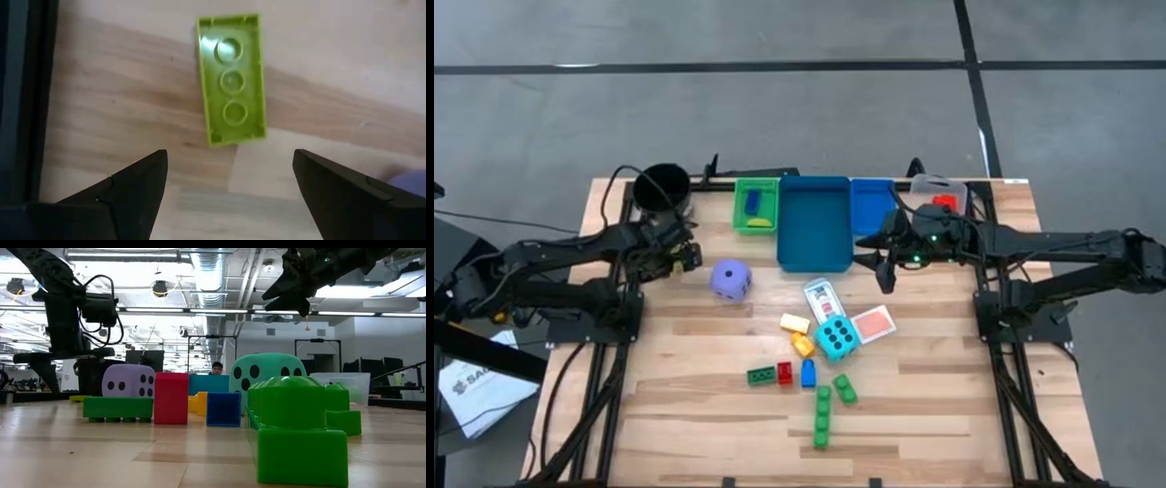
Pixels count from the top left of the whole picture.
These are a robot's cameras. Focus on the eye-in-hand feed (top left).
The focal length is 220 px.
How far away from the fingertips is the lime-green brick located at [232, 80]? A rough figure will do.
I estimate 4 centimeters.

